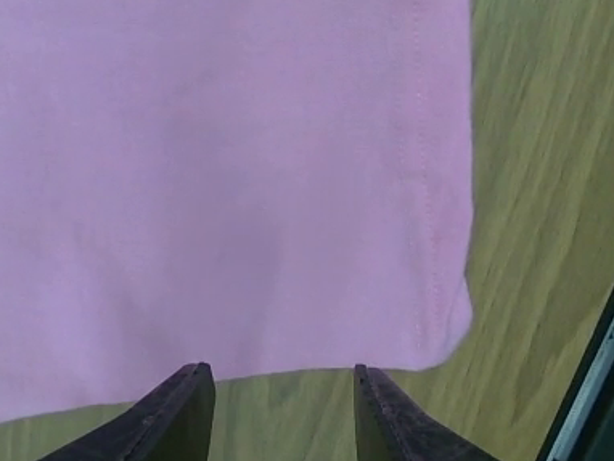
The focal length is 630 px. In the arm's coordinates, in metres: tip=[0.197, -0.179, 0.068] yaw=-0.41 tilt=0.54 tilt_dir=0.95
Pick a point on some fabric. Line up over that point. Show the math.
Fabric: pixel (103, 150)
Spot straight below the gripper: (266, 296)
Offset right in the image ≈ -0.044 m
Offset up in the image ≈ 0.047 m
Image right, in the arm's axes = (cos(yaw), sin(yaw)) = (cos(-0.41), sin(-0.41)) = (0.917, -0.399)
Image up, in the arm's axes = (-sin(yaw), cos(yaw)) = (0.399, 0.917)
Move = offset right * image right + offset up * image up = -0.044 * (0.917, -0.399) + 0.047 * (0.399, 0.917) = (-0.022, 0.061) m
Goal = tip + move = (0.197, -0.179) + (-0.022, 0.061) = (0.175, -0.118) m
Length of the move = sqrt((-0.022)^2 + 0.061^2) = 0.065 m
Lined up already (within 0.02 m)? 0.065 >= 0.02, so no
